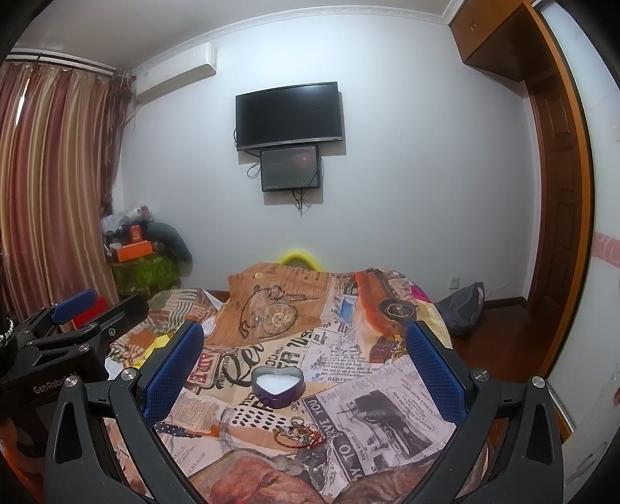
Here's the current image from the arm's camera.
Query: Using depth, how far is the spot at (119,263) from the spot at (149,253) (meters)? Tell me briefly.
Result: Estimated: 0.27 m.
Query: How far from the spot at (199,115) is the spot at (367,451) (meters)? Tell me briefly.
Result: approx 2.13 m
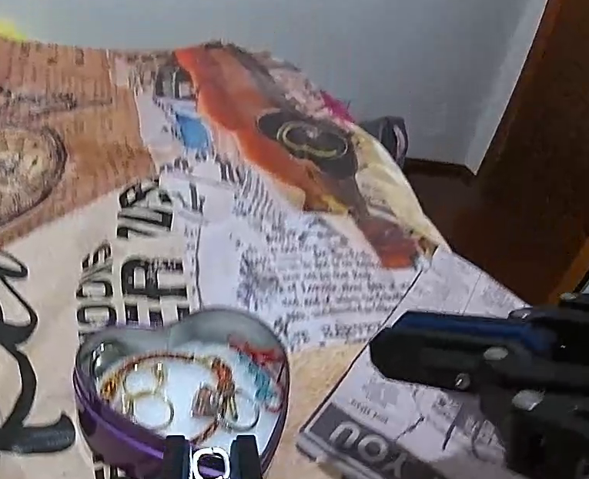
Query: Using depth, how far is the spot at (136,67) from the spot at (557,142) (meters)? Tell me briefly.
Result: Estimated: 1.77 m.
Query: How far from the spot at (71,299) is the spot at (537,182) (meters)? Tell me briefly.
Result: approx 2.08 m
